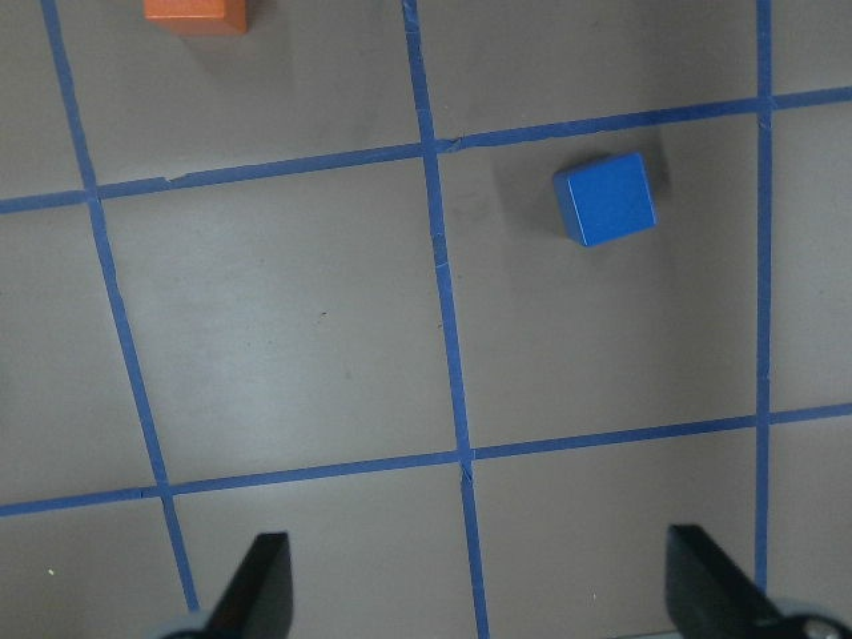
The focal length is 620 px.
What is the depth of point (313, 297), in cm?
46.4
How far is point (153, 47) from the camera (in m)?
0.42
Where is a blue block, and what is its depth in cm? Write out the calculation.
Pixel: (605, 196)
Edges: (595, 163), (615, 237)
Size in pixels = sqrt((615 - 595)^2 + (237 - 163)^2) = 77 px
Actual size ≈ 4.9 cm
Depth = focal length * actual size / size in pixels = 620 * 4.9 / 77 = 39.5 cm
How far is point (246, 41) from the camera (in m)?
0.42
